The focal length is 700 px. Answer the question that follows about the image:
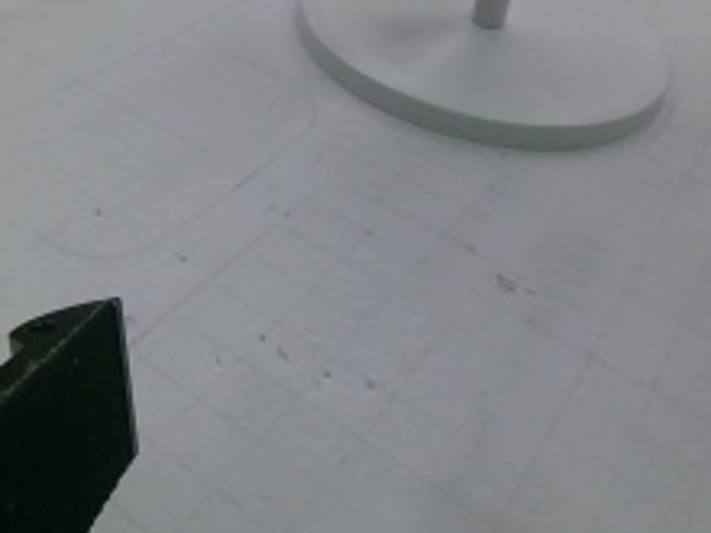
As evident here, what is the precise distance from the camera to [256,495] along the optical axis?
196 millimetres

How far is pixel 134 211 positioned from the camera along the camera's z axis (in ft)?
0.884

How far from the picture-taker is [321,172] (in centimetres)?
30.1

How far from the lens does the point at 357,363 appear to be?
0.233 m

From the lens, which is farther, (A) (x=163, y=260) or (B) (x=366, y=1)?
(B) (x=366, y=1)

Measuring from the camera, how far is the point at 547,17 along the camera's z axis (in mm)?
408

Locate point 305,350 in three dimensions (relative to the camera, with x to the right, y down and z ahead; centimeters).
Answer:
(-1.7, 2.8, 23.4)

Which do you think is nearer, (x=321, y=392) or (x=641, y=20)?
(x=321, y=392)

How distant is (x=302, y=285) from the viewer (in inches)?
10.00

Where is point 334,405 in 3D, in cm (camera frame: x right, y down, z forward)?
(-0.7, 4.4, 22.0)

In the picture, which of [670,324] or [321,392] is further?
[670,324]

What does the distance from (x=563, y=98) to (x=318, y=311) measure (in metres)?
0.183

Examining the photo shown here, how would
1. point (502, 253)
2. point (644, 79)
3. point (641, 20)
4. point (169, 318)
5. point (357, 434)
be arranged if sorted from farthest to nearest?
point (641, 20) > point (644, 79) > point (502, 253) > point (169, 318) > point (357, 434)

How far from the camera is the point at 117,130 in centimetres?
30.3

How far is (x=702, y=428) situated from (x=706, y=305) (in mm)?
62

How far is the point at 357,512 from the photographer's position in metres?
0.196

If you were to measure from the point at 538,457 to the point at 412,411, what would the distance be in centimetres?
4.2

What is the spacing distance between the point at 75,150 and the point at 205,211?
2.52 inches

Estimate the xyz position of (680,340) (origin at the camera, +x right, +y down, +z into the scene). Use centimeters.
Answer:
(12.2, 2.8, 26.0)

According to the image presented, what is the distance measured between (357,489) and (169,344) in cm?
7.8

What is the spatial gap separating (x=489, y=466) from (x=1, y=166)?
217 millimetres

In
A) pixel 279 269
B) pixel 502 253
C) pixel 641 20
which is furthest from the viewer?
pixel 641 20

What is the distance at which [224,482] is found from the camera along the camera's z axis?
7.76 inches
